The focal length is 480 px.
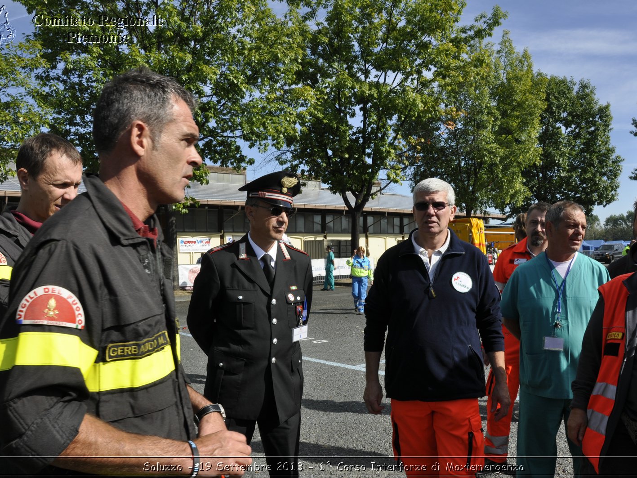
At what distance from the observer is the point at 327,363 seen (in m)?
7.53

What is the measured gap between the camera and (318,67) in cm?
1992

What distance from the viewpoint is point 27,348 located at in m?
1.16

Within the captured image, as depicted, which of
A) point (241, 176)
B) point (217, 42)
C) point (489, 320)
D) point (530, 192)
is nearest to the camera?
point (489, 320)

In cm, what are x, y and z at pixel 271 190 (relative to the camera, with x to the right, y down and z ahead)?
(-34, -35, 347)

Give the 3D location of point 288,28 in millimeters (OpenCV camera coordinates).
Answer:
(-1026, -7320, 16778)

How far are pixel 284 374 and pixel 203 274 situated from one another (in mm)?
866

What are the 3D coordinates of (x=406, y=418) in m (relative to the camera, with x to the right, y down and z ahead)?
(0.56, 1.14, 3.05)

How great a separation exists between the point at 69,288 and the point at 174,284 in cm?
1886

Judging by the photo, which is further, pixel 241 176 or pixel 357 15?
pixel 241 176

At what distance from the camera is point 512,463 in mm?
4114

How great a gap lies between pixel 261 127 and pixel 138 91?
14.8m

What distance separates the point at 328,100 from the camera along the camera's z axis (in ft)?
63.3

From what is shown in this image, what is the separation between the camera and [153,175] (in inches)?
62.5

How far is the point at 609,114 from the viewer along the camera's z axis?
104 feet

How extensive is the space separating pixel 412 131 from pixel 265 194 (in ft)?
69.1

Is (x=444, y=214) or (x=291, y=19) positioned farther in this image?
(x=291, y=19)

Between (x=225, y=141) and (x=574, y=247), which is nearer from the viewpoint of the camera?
(x=574, y=247)

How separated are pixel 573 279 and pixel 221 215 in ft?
78.9

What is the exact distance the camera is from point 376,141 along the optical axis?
20.1m

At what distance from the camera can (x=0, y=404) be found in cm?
113

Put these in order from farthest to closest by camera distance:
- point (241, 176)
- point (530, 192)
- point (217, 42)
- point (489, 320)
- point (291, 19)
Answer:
point (241, 176)
point (530, 192)
point (291, 19)
point (217, 42)
point (489, 320)

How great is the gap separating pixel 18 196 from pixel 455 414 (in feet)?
75.8
